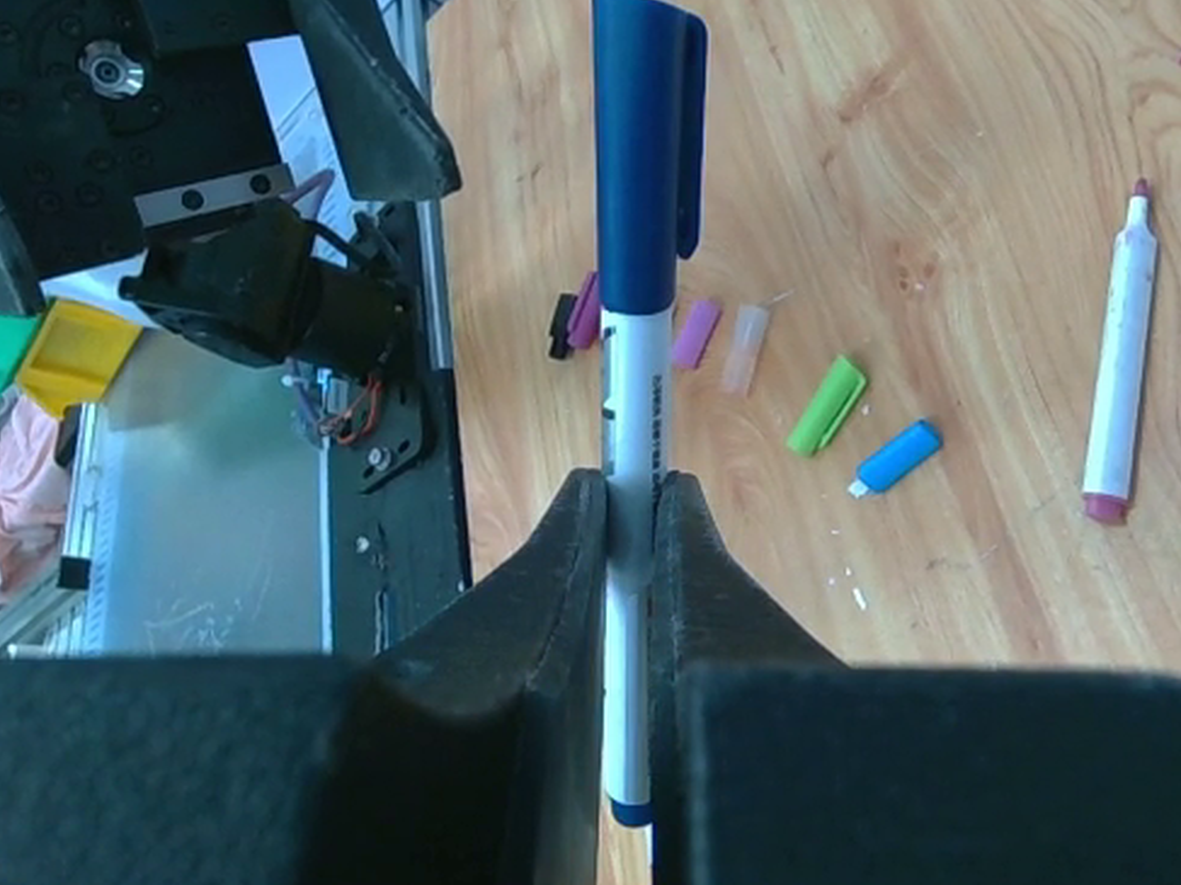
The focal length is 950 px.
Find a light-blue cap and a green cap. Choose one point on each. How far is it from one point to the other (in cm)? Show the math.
Light-blue cap: pixel (896, 457), depth ≈ 33.7 cm
Green cap: pixel (825, 403), depth ≈ 36.2 cm
Difference in the image plane ≈ 2.8 cm
Depth difference = 36.2 − 33.7 = 2.5 cm
Total distance = √(difference in the image plane² + depth difference²) = √(2.8² + 2.5²) = 3.8 cm
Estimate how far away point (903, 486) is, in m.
0.34
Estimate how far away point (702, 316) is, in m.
0.42
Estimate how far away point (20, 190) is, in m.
0.24
